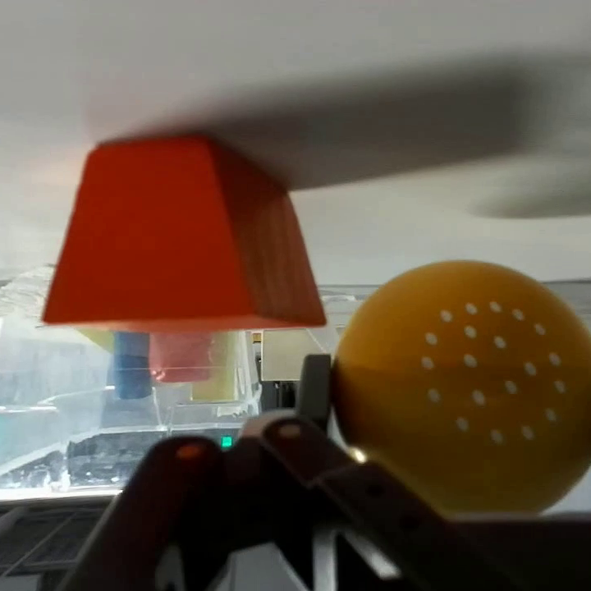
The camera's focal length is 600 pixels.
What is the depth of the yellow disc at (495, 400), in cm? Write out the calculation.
Actual span ≈ 6.4 cm
Edges: (363, 303), (587, 468)
Apparent span = √((587 − 363)² + (468 − 303)²) = 278 px
Depth = focal length × actual span / apparent span = 600 × 6.4 / 278 = 13.8 cm
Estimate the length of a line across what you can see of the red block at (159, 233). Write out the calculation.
Actual span ≈ 4.7 cm
Edges: (67, 233), (300, 233)
Apparent span = 300 − 67 = 233 px
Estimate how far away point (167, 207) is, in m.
0.102
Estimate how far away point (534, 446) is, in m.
0.130
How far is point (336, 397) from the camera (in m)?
0.143
